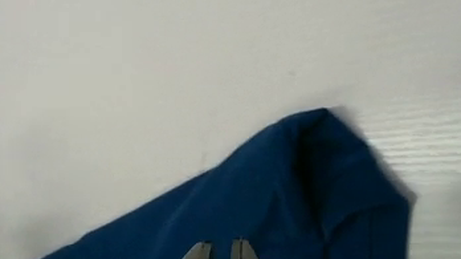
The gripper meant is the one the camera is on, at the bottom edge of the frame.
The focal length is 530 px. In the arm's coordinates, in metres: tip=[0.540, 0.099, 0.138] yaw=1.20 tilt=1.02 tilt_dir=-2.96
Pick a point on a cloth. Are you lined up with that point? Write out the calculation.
Cloth: at (305, 190)
Where the gripper would land if it went straight down: (387, 214)
Offset right in the picture ≈ -0.040 m
Offset up in the picture ≈ 0.010 m
Picture right, in the arm's axes = (cos(yaw), sin(yaw)) = (cos(1.20), sin(1.20)) = (0.362, 0.932)
Picture up, in the arm's axes = (-sin(yaw), cos(yaw)) = (-0.932, 0.362)
Move = offset right × picture right + offset up × picture up = -0.040 × (0.362, 0.932) + 0.010 × (-0.932, 0.362) = (-0.024, -0.034) m
Goal = tip + move = (0.540, 0.099) + (-0.024, -0.034) = (0.516, 0.065) m
Length of the move = √((-0.024)² + (-0.034)²) = 0.042 m
Lined up (within 0.02 m)? 0.042 ≥ 0.02, so no
